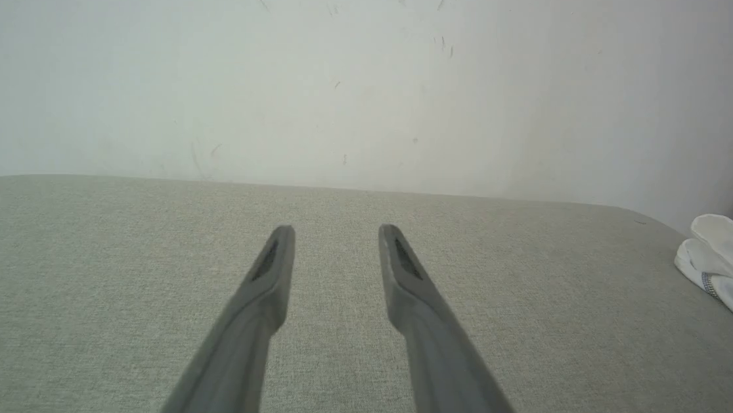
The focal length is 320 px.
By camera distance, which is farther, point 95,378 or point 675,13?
point 675,13

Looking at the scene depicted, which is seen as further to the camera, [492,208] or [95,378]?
[492,208]

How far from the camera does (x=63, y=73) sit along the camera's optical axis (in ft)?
1.417

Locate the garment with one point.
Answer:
[727,267]

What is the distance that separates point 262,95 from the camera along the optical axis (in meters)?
0.498

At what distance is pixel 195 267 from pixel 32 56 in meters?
0.464

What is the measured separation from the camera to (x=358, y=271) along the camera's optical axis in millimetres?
291

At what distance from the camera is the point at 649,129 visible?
2.168ft

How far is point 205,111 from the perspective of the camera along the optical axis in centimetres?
49.8

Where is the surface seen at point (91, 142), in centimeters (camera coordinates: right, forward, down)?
(-46.0, 49.7, -10.6)

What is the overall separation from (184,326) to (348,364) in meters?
0.114

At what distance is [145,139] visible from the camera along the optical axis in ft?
1.667

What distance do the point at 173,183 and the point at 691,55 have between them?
0.916m

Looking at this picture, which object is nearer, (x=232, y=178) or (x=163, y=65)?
(x=163, y=65)

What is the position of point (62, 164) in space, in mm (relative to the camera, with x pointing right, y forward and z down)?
(-525, 508, -72)

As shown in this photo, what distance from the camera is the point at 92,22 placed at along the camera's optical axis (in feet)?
1.321

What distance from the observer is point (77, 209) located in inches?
12.47

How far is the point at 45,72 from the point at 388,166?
56.7cm
